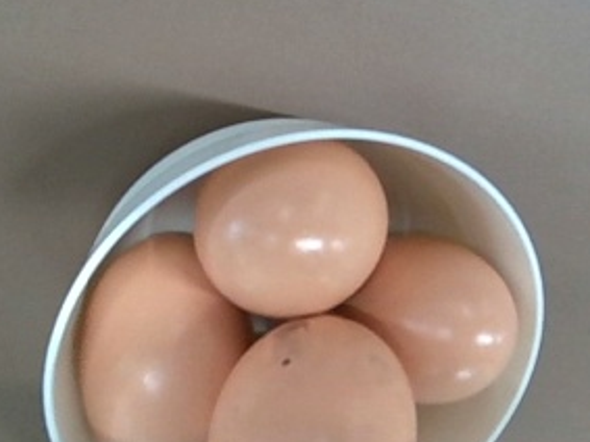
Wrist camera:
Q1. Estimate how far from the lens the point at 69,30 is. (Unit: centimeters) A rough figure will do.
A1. 18 cm

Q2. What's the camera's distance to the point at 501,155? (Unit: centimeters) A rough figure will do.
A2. 23 cm

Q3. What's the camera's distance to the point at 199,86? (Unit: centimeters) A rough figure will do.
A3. 20 cm

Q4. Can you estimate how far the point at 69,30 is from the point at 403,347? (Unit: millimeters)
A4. 104 mm

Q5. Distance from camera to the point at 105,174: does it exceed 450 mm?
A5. nope

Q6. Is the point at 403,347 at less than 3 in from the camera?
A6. nope

